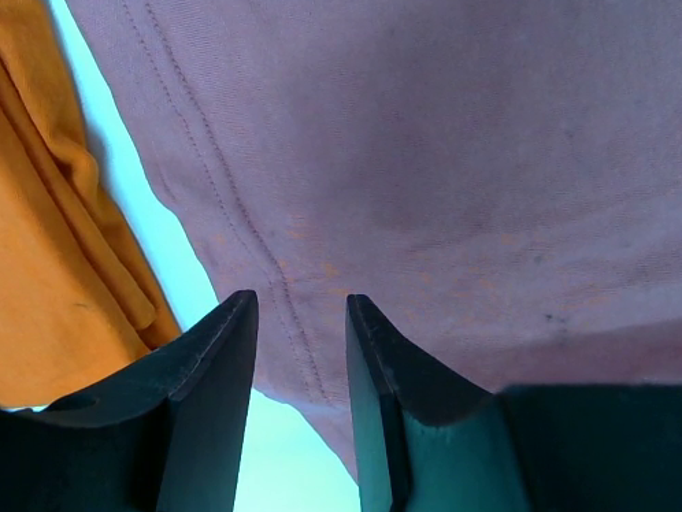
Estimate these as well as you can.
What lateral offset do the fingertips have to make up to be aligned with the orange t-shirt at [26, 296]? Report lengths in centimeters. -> Left 9.8 cm
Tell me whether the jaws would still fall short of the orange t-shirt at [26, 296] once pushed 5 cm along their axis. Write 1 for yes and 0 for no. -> 0
